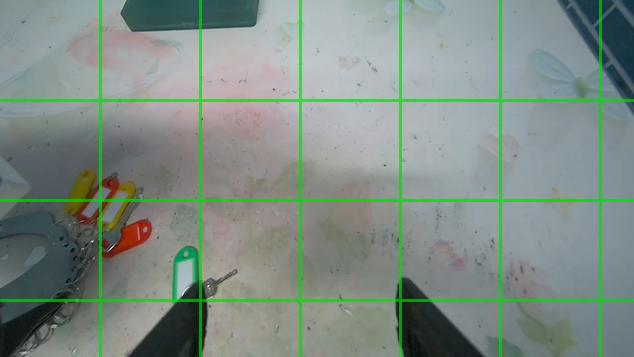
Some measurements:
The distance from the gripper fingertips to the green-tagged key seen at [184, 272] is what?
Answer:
about 18.2 centimetres
